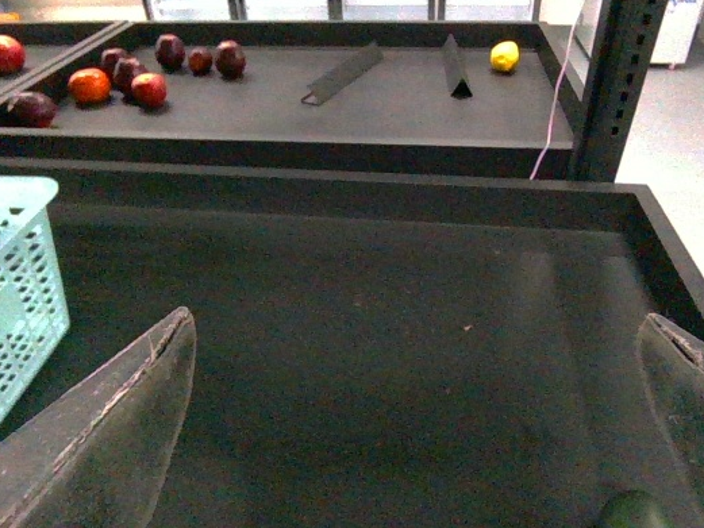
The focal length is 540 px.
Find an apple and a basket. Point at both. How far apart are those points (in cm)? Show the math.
Apple: pixel (3, 54), depth ~ 139.0 cm
Basket: pixel (3, 312), depth ~ 51.2 cm
Gap in the image plane ~ 79.0 cm
Depth gap = 139.0 - 51.2 = 87.8 cm
Total distance = sqrt(gap in the image plane**2 + depth gap**2) = sqrt(79.0**2 + 87.8**2) = 118.1 cm
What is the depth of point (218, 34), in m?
1.54
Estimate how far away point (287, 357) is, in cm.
60.1
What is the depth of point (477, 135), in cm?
104.6
